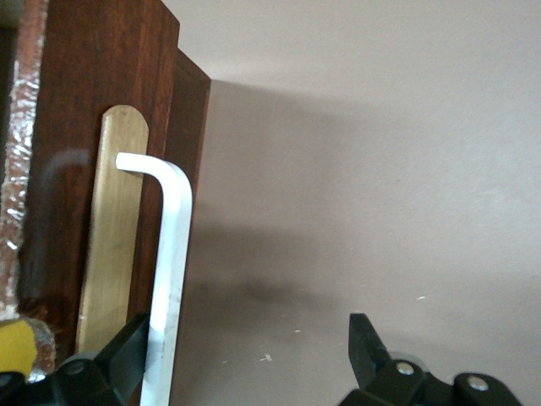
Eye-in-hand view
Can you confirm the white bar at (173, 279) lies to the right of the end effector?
No.
